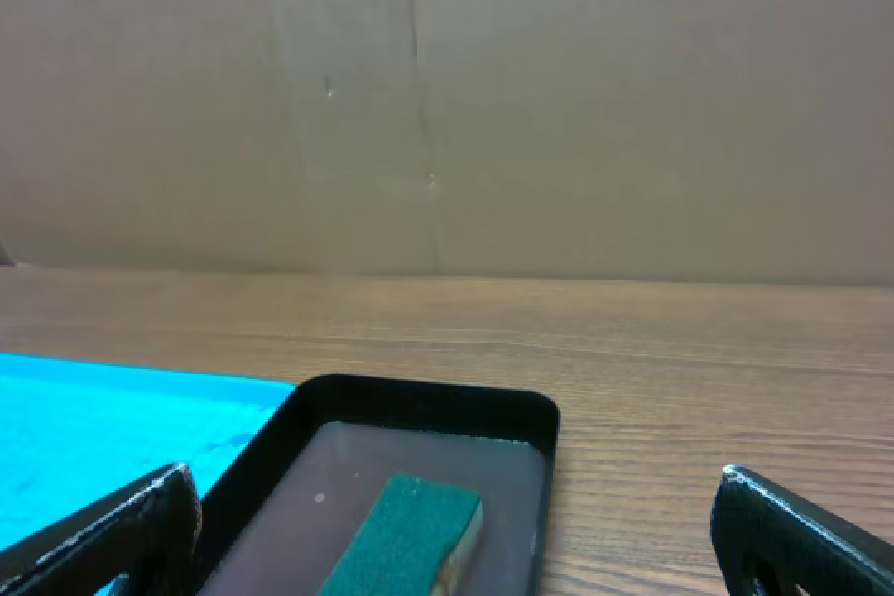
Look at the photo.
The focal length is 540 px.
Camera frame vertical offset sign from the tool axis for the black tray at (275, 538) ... Down
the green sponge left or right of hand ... Left
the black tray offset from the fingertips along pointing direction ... 15.1 centimeters
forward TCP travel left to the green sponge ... 11.3 centimeters
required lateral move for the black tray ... Left
